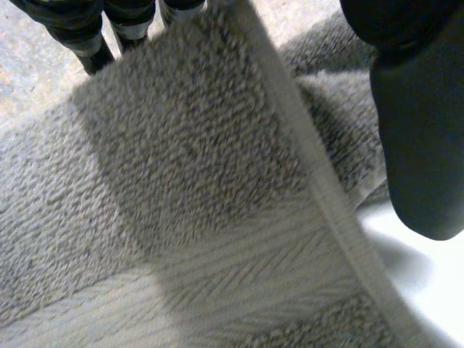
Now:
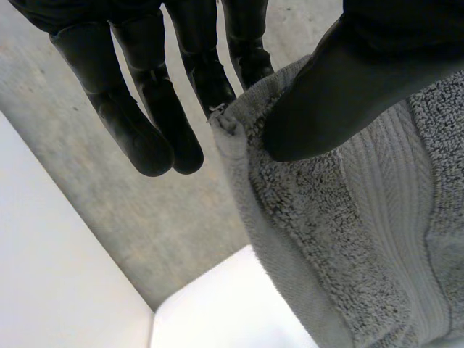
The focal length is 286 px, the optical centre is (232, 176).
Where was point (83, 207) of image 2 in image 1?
out of view
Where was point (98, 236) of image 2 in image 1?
out of view
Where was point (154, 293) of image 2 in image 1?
out of view
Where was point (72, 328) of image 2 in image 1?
out of view
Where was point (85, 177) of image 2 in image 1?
out of view
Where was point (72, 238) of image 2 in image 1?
out of view
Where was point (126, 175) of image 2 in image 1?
out of view
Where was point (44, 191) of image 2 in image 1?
out of view
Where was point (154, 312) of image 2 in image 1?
out of view
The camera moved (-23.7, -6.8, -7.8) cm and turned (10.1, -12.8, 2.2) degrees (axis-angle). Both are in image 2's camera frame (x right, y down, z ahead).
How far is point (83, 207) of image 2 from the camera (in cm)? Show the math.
Same point in image 1: out of view, so can't triangulate
Estimated depth ≈ 62.8 cm
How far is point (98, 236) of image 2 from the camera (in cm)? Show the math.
Same point in image 1: out of view, so can't triangulate
Estimated depth ≈ 64.1 cm
